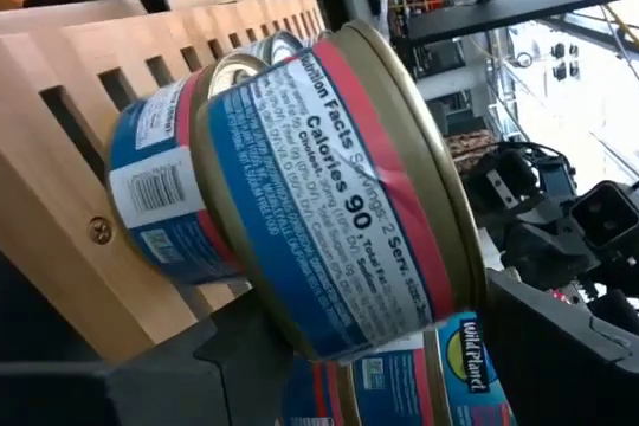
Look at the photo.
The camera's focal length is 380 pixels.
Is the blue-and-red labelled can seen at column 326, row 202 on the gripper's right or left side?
Left.
